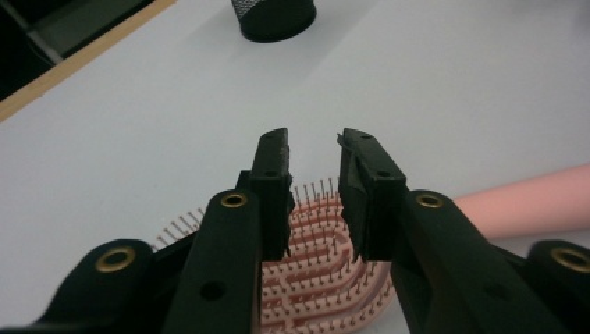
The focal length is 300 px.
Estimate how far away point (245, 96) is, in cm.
26.1
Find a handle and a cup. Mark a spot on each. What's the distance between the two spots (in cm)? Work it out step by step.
Handle: pixel (528, 202), depth ≈ 14.7 cm
Cup: pixel (274, 17), depth ≈ 30.6 cm
Offset across the image ≈ 21.7 cm
Depth offset = 30.6 - 14.7 = 15.9 cm
Straight-line distance = sqrt(offset across the image^2 + depth offset^2) = sqrt(21.7^2 + 15.9^2) = 26.9 cm
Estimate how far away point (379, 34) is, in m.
0.278
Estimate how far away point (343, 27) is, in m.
0.295
